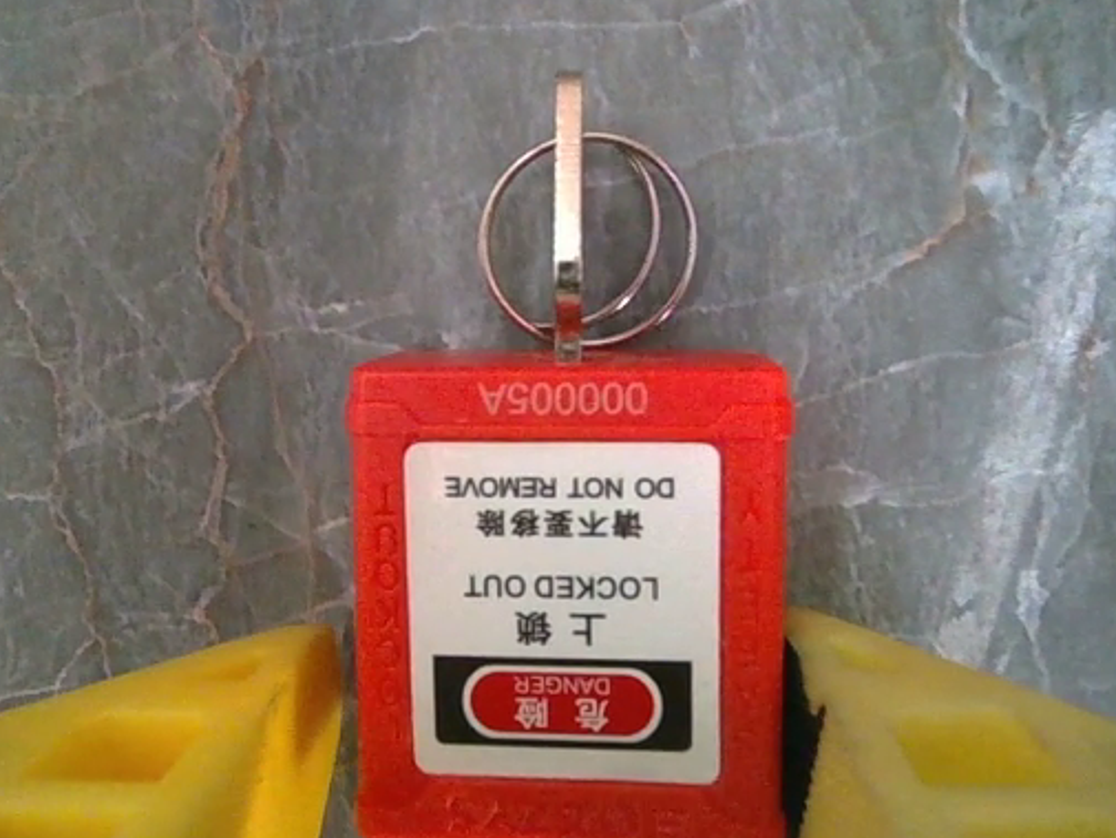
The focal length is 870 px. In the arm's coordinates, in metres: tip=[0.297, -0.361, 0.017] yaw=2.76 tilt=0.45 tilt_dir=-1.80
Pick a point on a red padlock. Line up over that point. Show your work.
Red padlock: at (566, 602)
Spot straight below the gripper: (535, 664)
Error right in the image ≈ 0.005 m
Error up in the image ≈ 0.013 m
Image right, in the arm's axes = (cos(yaw), sin(yaw)) = (cos(2.76), sin(2.76)) = (-0.928, 0.372)
Image up, in the arm's axes = (-sin(yaw), cos(yaw)) = (-0.372, -0.928)
Move = error right × image right + error up × image up = 0.005 × (-0.928, 0.372) + 0.013 × (-0.372, -0.928) = (-0.009, -0.010) m
Goal = tip + move = (0.297, -0.361) + (-0.009, -0.010) = (0.288, -0.371) m
Distance to move = √((-0.009)² + (-0.010)²) = 0.013 m
Lined up before the move (within 0.02 m)? 0.013 < 0.02, so yes
